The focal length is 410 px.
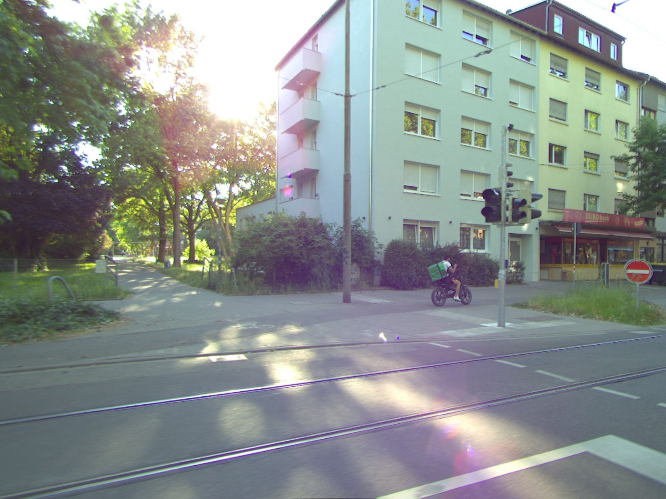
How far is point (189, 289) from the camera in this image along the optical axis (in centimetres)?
1564

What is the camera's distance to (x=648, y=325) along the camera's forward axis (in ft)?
30.6

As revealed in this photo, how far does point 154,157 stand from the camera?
29691 mm

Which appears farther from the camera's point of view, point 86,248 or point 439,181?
point 86,248

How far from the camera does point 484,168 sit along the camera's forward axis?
23021 millimetres

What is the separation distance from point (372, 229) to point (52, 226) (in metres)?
16.8

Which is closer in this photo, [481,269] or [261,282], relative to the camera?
[261,282]

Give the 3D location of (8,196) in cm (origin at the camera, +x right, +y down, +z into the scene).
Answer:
(-1690, -264, 2173)

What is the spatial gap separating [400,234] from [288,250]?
21.7ft

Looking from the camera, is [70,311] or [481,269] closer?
[70,311]

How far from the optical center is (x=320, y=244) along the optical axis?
17300mm

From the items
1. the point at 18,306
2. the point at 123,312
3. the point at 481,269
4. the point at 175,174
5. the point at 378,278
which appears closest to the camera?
the point at 18,306

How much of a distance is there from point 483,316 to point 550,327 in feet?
5.72

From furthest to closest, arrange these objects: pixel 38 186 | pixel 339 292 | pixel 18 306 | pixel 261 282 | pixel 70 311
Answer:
1. pixel 38 186
2. pixel 261 282
3. pixel 339 292
4. pixel 70 311
5. pixel 18 306

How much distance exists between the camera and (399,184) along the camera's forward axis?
20.1 m

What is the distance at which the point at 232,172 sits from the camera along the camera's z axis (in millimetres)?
39573

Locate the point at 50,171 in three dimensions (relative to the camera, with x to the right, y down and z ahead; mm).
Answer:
(-16103, -4264, 23744)

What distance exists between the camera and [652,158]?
81.1 ft

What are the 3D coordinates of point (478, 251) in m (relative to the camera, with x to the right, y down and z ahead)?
(8.20, 0.11, 22.89)

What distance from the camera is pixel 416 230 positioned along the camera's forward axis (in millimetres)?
20988

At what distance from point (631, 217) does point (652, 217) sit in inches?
201

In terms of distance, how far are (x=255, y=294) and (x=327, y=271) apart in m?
4.67

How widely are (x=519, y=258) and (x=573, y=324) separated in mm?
14031
